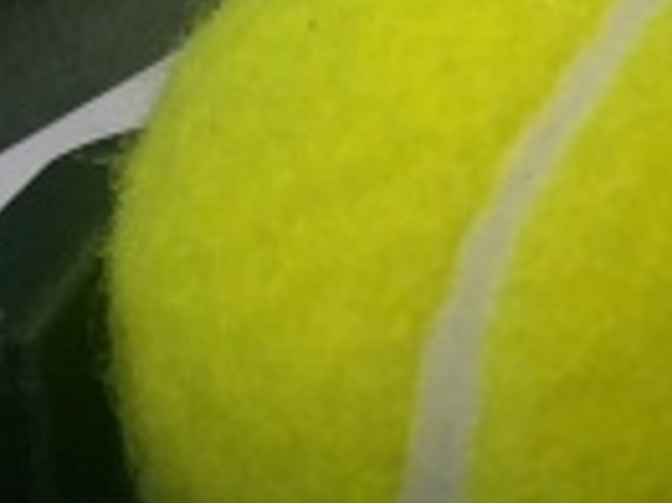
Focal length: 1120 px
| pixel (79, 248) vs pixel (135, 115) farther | pixel (135, 115) |
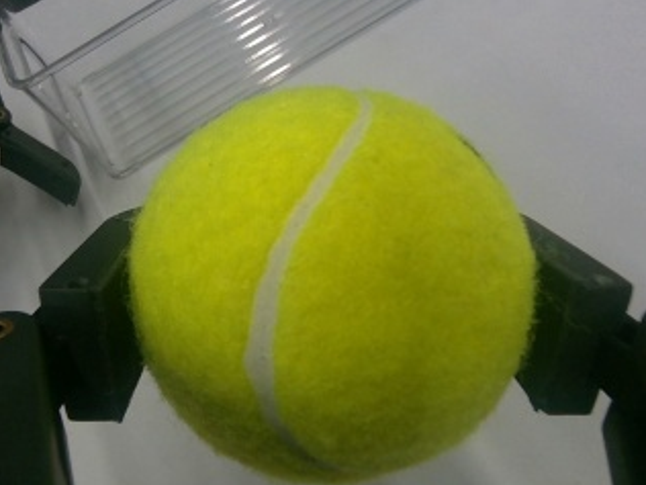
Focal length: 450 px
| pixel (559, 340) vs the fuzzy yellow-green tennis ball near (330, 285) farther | pixel (559, 340) |
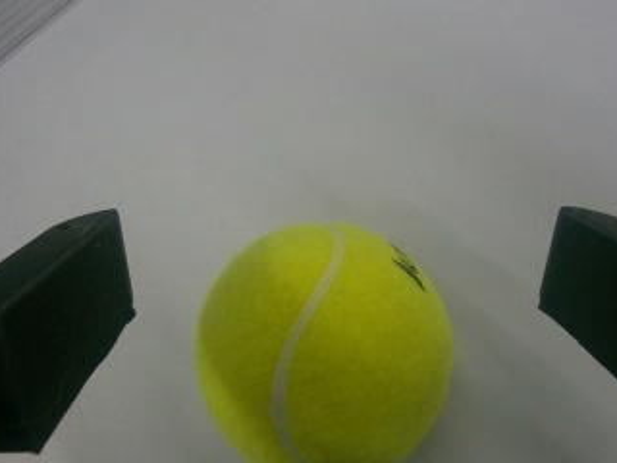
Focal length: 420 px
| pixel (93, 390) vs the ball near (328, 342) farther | pixel (93, 390) |
